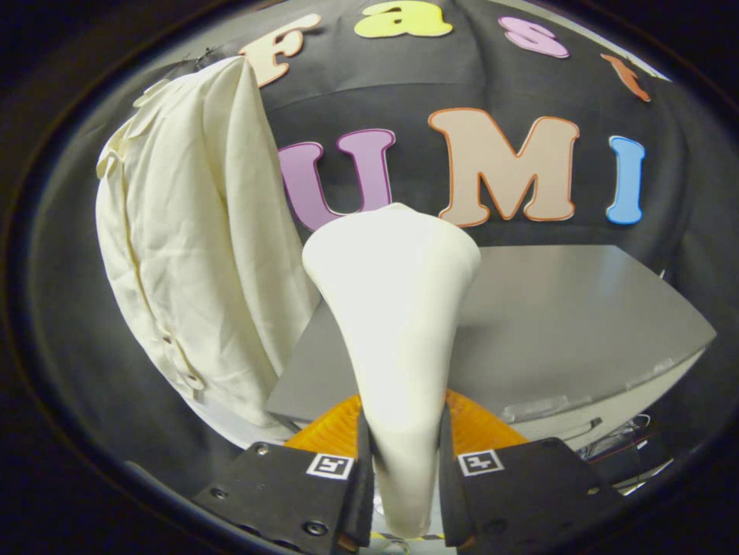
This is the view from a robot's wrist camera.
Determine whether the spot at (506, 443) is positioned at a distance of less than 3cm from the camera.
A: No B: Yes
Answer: A
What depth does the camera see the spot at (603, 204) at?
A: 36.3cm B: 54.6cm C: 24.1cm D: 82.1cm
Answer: A
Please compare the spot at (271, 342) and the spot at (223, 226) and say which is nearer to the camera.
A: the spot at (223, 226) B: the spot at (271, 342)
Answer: A
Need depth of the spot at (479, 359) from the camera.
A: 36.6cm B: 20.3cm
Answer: B
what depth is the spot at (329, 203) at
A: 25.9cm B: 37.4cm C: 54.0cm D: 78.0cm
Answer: C
